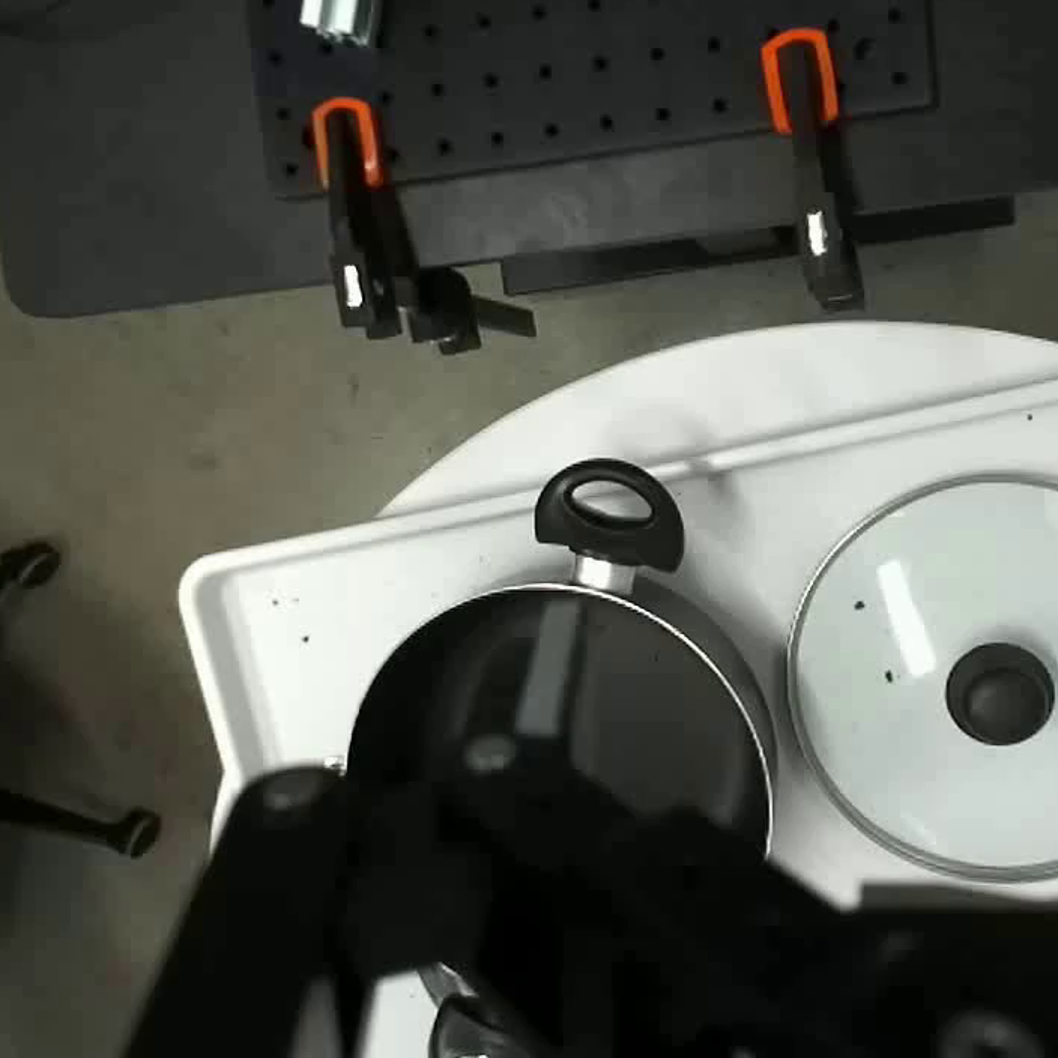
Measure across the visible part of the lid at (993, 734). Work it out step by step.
Actual span: about 25.0 cm
Edge pixels: (989, 879), (1001, 480)
Span in the image = sqrt((1001 - 989)^2 + (879 - 480)^2) = 399 px
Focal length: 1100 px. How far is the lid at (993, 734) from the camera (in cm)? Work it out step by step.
Depth = focal length * actual span / span in the image = 1100 * 25.0 / 399 = 68.9 cm
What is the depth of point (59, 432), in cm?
166.1
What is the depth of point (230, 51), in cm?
52.3
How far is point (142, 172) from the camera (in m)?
0.54
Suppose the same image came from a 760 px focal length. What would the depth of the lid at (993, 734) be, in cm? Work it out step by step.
Depth = focal length * actual span / span in the image = 760 * 25.0 / 399 = 47.6 cm
